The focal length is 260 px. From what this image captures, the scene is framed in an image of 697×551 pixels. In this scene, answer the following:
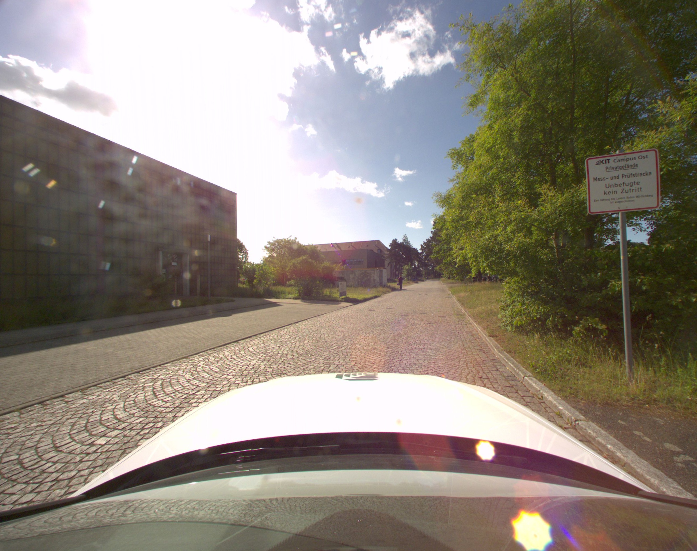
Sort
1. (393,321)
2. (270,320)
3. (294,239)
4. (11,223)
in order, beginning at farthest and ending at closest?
(294,239) > (11,223) > (270,320) > (393,321)

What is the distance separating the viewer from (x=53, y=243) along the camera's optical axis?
46.1ft

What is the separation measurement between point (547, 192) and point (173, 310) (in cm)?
1401

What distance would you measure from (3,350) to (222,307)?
746cm

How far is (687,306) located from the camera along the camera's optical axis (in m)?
4.12

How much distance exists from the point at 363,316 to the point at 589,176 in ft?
25.6

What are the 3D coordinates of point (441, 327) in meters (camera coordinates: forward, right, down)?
(7.76, 2.63, 1.56)

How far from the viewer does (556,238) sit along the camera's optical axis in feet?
23.2

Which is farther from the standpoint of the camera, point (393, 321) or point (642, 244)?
point (393, 321)

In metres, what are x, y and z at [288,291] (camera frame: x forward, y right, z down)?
(21.76, -5.43, 1.46)

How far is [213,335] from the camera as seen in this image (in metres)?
6.91

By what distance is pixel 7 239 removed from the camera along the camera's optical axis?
12.6 metres

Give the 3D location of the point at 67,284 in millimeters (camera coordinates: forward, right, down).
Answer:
(14571, -15958, 572)

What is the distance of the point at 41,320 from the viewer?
8.76 meters

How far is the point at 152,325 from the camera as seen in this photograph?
27.0 feet

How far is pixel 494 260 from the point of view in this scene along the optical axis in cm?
606

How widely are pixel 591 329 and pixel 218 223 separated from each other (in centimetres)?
2699

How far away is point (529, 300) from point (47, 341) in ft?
36.8

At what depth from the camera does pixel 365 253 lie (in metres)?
78.3

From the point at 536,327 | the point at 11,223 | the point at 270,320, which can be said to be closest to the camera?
the point at 536,327

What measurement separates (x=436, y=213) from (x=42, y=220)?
1975 centimetres

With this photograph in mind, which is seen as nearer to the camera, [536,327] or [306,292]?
[536,327]

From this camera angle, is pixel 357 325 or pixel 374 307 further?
pixel 374 307
